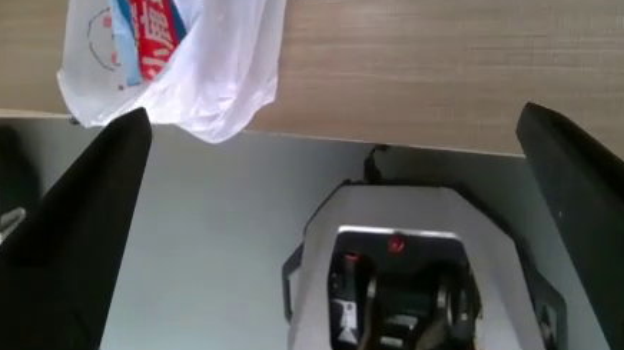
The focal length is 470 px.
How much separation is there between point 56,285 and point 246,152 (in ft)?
4.360

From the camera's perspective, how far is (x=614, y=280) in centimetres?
9.2

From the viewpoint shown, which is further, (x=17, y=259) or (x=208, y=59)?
(x=208, y=59)

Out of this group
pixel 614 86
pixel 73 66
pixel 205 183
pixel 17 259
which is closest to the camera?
pixel 17 259

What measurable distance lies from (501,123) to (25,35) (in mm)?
658

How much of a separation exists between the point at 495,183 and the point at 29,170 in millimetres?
1738

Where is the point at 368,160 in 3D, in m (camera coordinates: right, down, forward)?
(0.138, -0.036, 1.160)

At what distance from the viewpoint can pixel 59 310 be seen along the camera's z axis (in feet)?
0.251

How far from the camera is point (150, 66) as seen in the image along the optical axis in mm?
383

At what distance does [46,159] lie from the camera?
1841mm

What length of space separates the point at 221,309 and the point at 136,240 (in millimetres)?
417

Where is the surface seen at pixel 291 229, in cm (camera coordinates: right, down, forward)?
(-5.9, 15.2, 133.9)

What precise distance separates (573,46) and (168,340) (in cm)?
159.0

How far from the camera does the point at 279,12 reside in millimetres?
429

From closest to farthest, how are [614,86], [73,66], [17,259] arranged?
[17,259] → [614,86] → [73,66]

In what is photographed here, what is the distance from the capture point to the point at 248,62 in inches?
16.34

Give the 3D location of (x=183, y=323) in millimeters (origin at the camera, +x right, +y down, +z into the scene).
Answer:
(-425, 493, 1570)

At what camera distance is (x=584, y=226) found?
0.327ft

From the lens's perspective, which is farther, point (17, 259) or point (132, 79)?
point (132, 79)

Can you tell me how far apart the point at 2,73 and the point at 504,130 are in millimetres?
717

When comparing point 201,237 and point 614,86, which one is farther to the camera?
point 201,237

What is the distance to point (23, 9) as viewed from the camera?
25.75 inches

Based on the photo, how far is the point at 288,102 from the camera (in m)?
0.443
